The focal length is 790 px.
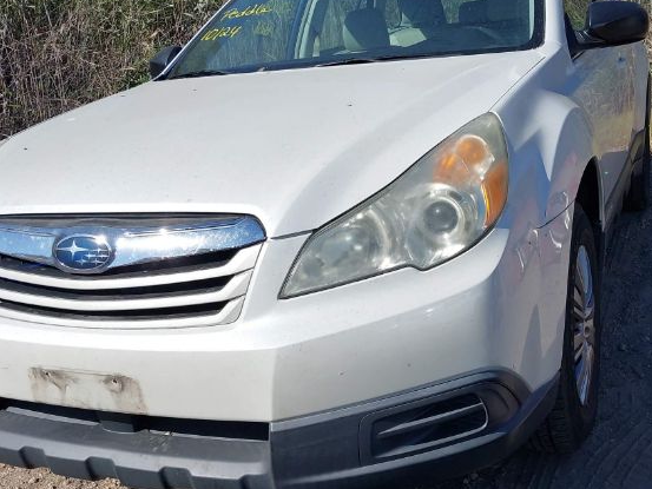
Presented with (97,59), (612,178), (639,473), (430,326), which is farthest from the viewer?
(97,59)

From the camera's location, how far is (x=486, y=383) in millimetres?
1734

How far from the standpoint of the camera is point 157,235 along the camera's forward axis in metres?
1.79

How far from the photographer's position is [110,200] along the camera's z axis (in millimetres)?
1884

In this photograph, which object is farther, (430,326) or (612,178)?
(612,178)

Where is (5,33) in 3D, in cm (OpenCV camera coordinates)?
(-258, -170, 642)

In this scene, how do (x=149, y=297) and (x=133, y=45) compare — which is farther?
(x=133, y=45)

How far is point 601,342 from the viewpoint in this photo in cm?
319

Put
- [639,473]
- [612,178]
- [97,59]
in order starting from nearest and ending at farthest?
1. [639,473]
2. [612,178]
3. [97,59]

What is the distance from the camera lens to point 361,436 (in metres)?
1.73

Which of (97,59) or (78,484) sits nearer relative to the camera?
(78,484)

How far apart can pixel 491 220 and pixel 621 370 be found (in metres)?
1.46

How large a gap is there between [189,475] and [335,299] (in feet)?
1.68

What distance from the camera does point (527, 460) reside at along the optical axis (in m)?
2.42

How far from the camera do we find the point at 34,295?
1.94 m

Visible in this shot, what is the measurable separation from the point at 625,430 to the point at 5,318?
187 centimetres

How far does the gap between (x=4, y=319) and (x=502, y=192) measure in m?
1.24

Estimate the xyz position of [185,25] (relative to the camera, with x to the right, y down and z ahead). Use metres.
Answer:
(-1.32, -2.06, 7.41)

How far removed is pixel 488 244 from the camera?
5.75 feet

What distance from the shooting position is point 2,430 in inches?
80.2

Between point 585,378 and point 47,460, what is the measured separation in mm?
1539

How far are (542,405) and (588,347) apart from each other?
0.64 metres

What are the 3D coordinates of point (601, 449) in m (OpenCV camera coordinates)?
(0.85, 0.63, 2.44)
